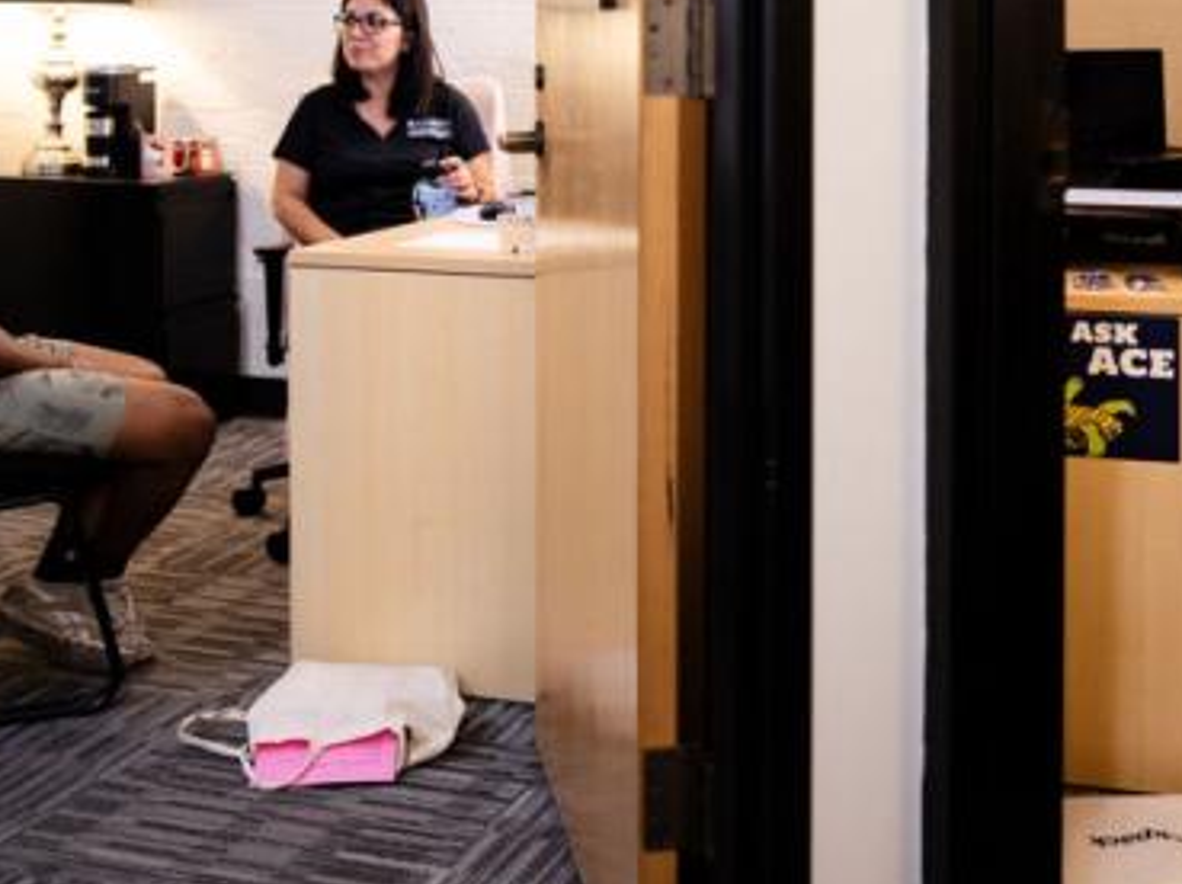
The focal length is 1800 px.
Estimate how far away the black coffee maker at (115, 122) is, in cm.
511.3
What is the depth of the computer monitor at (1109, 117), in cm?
353.1
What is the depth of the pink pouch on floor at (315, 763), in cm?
272.3
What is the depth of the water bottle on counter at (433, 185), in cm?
404.7
